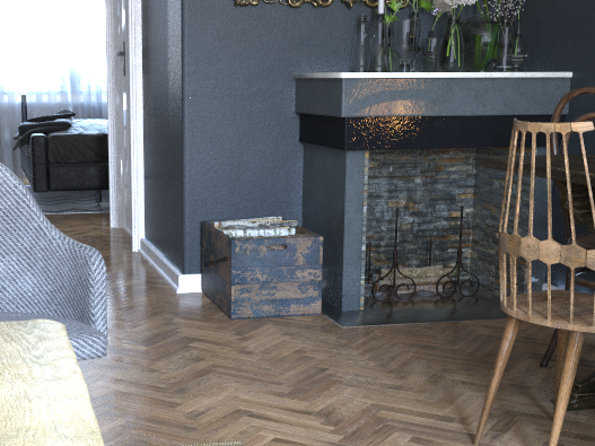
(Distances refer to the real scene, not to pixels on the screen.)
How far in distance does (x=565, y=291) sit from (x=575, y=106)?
5.34ft

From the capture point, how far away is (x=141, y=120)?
546cm

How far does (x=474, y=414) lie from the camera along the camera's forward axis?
2.92 meters

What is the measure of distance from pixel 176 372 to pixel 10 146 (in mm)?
6977

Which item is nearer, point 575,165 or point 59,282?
point 59,282

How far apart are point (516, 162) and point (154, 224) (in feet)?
9.08

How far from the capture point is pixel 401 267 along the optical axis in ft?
15.7

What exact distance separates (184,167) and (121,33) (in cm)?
209

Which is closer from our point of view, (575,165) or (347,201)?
(575,165)

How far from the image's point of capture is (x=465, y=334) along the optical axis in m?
3.85

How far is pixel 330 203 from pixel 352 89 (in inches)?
20.7

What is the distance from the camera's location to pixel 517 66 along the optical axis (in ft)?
14.7

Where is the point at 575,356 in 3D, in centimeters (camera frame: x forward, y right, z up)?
(247, 66, -32)

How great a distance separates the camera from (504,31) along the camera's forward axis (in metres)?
4.38

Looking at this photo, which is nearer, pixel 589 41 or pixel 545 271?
pixel 589 41

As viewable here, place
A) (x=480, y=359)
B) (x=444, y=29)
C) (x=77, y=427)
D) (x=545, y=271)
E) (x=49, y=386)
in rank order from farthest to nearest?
(x=444, y=29)
(x=545, y=271)
(x=480, y=359)
(x=49, y=386)
(x=77, y=427)

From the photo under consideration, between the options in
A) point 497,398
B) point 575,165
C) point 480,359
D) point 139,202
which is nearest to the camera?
point 575,165

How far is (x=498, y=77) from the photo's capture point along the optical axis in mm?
4178

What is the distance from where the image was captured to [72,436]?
3.68 feet

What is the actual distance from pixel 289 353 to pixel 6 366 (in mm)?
2177

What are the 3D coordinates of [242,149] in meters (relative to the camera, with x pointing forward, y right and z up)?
(4.52, -0.25, 0.33)

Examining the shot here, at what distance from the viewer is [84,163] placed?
7228 millimetres

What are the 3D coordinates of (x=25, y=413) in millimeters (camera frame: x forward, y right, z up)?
(1192, -333, -234)
